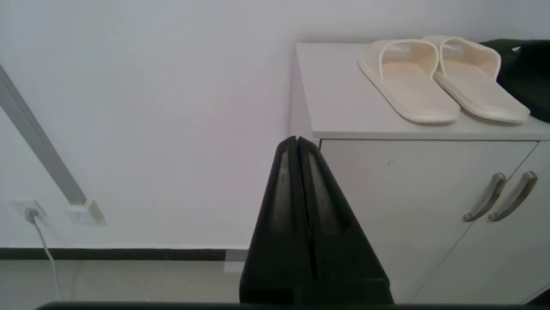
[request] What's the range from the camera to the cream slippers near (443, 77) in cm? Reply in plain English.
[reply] The camera is separated from the cream slippers near (443, 77) by 32.7 cm.
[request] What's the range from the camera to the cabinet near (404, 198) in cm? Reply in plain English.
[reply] The camera is separated from the cabinet near (404, 198) by 32.9 cm.
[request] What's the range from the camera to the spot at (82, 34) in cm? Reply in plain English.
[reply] The camera is separated from the spot at (82, 34) by 44.1 cm.
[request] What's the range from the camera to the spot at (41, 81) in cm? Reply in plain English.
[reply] The camera is separated from the spot at (41, 81) by 48.7 cm.
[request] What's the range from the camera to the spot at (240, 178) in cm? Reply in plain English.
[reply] The camera is separated from the spot at (240, 178) by 64.4 cm.
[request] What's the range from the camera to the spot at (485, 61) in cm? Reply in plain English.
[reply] The camera is separated from the spot at (485, 61) by 33.9 cm.
